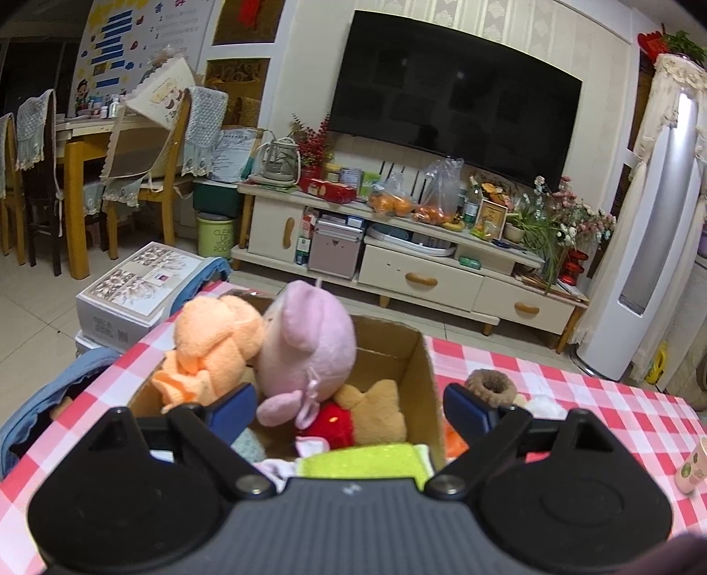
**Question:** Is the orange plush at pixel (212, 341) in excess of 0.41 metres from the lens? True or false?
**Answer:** False.

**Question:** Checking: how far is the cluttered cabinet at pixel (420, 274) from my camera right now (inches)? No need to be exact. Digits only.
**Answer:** 54

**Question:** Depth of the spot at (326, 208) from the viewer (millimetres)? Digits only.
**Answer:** 1299

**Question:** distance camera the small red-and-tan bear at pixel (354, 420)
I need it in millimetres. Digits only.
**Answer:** 258

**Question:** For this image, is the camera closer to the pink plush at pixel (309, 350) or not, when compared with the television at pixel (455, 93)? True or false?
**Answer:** True.

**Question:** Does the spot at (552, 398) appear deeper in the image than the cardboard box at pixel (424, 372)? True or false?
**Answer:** True.

